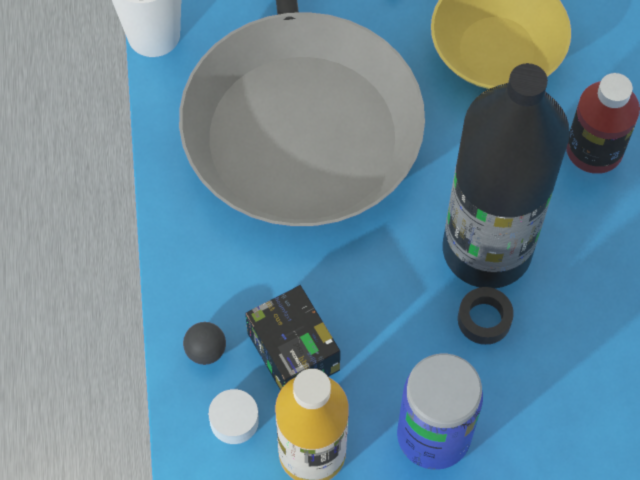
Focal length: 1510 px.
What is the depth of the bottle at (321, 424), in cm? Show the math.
True span ≈ 5.8 cm
Opposite edges: (277, 424), (347, 424)
Span in the image = 347 − 277 = 70 px
Distance = focal length × true span / span in the image = 1510 × 5.8 / 70 = 125.1 cm
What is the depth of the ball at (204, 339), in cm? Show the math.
True span ≈ 3.8 cm
Opposite edges: (204, 322), (204, 364)
Span in the image = 364 − 322 = 42 px
Distance = focal length × true span / span in the image = 1510 × 3.8 / 42 = 136.6 cm
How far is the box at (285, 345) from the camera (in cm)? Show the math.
True span ≈ 6.8 cm
Opposite edges: (262, 359), (323, 323)
Span in the image = √((323 − 262)² + (359 − 323)²) = 71 px
Distance = focal length × true span / span in the image = 1510 × 6.8 / 71 = 144.6 cm
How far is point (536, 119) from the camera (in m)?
1.208
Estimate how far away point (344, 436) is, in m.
1.295
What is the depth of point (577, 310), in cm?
143.9
